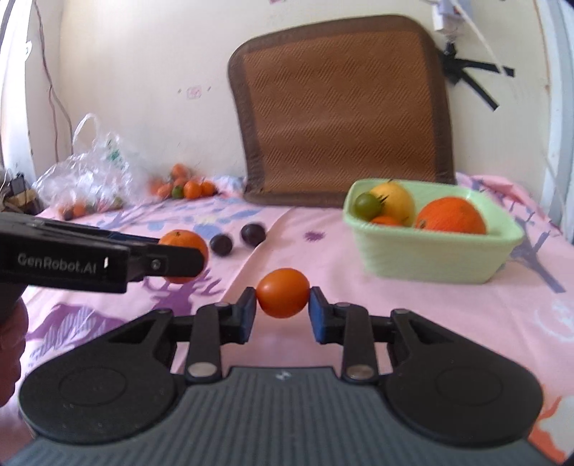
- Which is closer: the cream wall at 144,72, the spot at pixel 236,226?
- I'd say the spot at pixel 236,226.
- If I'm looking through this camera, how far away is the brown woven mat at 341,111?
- Looks like 41.4 centimetres.
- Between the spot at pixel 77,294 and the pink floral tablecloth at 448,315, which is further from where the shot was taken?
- That would be the spot at pixel 77,294.
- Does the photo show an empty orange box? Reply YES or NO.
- NO
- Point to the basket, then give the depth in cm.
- 431,258, 18.8 centimetres
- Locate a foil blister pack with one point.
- I can't see the foil blister pack here.
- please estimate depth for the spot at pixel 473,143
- 37.3 centimetres, roughly.
